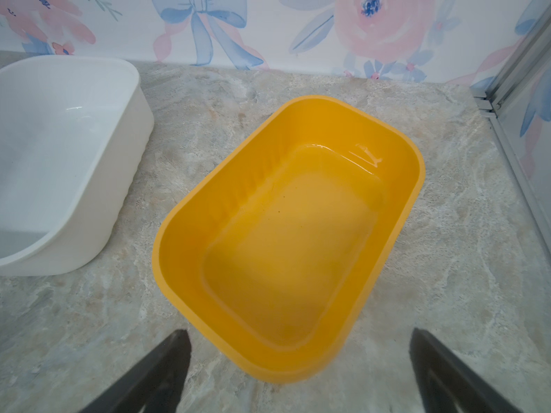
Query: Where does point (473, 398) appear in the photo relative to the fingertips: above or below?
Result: below
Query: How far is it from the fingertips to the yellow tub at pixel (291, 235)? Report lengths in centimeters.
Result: 16 cm
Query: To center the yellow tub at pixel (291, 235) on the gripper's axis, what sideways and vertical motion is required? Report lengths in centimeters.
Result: 1 cm left, 5 cm down
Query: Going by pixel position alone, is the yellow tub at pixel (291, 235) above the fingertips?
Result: yes
